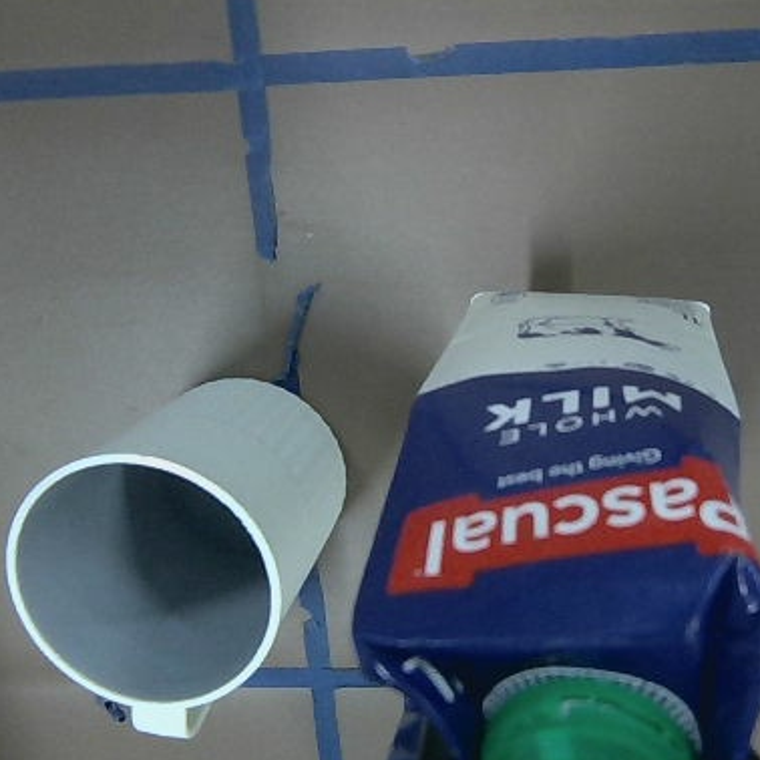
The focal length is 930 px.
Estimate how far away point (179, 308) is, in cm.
34.4
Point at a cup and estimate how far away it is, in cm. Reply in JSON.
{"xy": [165, 549], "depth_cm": 34.4}
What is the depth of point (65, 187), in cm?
33.2
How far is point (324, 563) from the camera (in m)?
0.375
